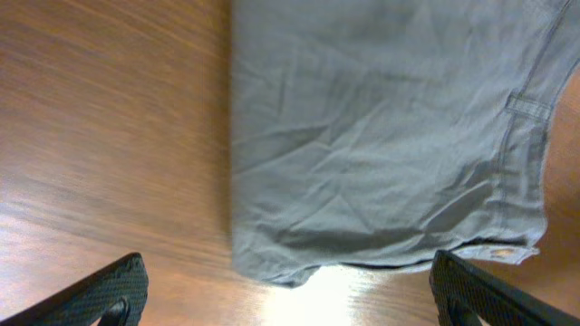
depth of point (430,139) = 0.271 metres
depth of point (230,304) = 0.277 metres
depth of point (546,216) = 0.328 metres
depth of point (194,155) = 0.236 metres
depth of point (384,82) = 0.251 metres
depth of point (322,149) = 0.255 metres
